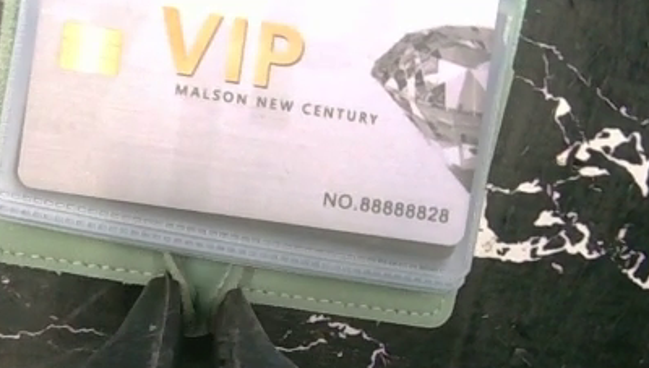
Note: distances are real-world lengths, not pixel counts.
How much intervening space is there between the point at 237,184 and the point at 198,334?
42 millimetres

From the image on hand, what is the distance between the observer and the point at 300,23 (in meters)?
0.128

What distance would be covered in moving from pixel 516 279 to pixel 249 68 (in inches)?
3.15

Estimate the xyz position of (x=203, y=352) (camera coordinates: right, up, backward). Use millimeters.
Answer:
(-27, -38, -153)

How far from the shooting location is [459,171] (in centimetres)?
13.6

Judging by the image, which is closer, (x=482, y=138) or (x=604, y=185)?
(x=482, y=138)

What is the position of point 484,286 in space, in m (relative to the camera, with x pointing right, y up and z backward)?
(0.035, -0.023, -0.164)

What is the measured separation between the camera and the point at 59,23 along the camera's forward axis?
121 millimetres

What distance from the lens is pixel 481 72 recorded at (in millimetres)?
135

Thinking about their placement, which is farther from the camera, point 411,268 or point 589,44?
point 589,44

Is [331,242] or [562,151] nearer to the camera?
[331,242]

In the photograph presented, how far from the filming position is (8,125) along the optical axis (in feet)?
0.401

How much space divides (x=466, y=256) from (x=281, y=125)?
0.046 metres

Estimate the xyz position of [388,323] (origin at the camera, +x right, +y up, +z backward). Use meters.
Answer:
(0.014, -0.031, -0.160)

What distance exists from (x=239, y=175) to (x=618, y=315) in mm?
98

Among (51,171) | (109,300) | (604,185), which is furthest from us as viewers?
(604,185)

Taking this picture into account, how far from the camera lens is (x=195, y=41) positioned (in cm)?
12.5

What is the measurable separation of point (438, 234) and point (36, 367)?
0.295ft

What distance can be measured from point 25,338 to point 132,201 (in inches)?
1.80

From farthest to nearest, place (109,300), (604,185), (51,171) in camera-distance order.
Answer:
(604,185), (109,300), (51,171)

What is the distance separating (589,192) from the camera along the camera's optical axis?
166 mm

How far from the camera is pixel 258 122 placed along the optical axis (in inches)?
5.03

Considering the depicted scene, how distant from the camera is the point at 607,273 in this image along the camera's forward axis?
0.170 meters
